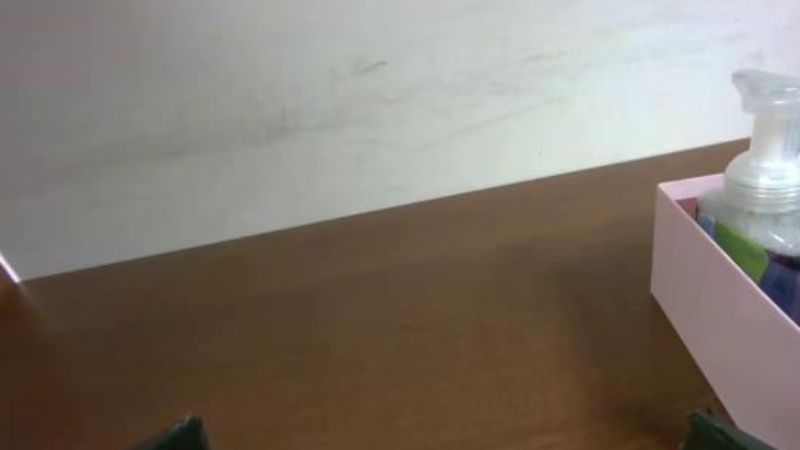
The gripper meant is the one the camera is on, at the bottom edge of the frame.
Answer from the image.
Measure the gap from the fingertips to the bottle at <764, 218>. 9.7 inches.
